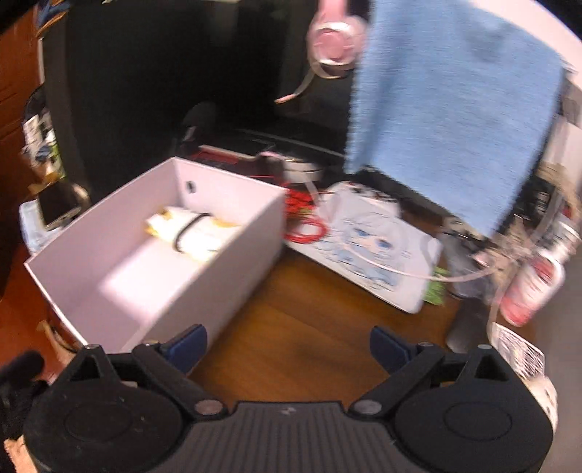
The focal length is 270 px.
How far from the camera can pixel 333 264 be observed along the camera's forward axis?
14.44 inches

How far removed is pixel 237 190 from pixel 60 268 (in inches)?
10.73

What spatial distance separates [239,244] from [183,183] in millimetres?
219

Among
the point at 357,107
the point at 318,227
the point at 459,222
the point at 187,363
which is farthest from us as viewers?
the point at 459,222

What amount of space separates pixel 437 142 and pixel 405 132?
54mm

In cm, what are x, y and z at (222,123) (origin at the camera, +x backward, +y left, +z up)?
(-46.9, 13.2, 27.7)

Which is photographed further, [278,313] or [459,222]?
[459,222]

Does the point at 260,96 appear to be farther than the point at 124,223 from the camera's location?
Yes

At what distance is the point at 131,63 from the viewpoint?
0.285m

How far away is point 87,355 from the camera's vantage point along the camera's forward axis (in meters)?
0.068

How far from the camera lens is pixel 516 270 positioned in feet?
1.160

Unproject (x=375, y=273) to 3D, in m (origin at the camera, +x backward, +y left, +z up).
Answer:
(-0.361, -0.118, -0.013)

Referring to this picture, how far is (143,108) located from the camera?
0.357m

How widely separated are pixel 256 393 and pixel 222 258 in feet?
0.479

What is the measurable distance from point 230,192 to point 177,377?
340 millimetres

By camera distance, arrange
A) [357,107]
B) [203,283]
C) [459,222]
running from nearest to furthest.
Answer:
[203,283] → [357,107] → [459,222]

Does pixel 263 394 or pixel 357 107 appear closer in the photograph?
pixel 263 394

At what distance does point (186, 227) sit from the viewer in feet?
1.265

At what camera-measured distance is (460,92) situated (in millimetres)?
281

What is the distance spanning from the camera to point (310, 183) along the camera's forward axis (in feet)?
1.680

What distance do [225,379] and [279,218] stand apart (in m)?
0.210

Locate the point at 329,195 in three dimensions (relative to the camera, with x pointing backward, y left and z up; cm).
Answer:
(-47.1, -6.9, 12.3)

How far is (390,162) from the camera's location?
41.9 centimetres
